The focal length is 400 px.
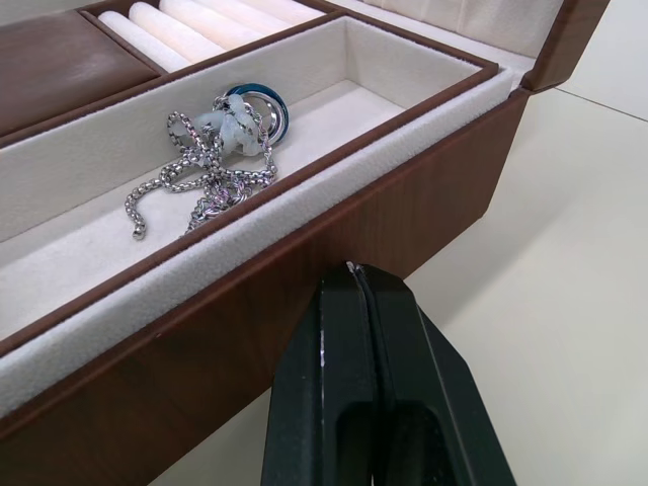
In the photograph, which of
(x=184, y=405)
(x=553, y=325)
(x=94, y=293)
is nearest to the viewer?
(x=94, y=293)

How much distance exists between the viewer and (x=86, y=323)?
0.209 ft

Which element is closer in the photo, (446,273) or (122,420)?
(122,420)

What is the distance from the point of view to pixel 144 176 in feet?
0.480

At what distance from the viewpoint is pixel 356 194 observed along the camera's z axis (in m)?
0.090

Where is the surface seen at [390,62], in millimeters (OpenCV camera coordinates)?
(26, -68, 150)

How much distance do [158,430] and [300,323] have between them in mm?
41

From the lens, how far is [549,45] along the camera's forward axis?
0.108m

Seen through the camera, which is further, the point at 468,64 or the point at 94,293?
the point at 468,64

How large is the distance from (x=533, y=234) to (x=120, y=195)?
0.495 ft

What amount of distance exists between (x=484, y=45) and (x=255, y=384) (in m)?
0.140

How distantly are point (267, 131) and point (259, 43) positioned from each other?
0.109 feet

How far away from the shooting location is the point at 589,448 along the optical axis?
0.097 m

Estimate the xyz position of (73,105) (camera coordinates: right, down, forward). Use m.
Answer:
(-0.086, -0.047, 0.135)

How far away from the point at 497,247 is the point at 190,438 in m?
0.115

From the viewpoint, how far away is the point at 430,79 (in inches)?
5.35

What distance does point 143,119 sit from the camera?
5.28 inches

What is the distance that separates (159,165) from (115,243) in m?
0.035

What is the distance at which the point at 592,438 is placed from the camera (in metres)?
0.098

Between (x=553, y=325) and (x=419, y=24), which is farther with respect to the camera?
(x=419, y=24)

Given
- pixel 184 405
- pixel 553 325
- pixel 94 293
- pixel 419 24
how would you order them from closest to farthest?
1. pixel 94 293
2. pixel 184 405
3. pixel 553 325
4. pixel 419 24

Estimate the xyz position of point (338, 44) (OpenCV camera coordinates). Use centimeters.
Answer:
(0.7, -8.3, 16.4)

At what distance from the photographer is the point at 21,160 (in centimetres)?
12.1
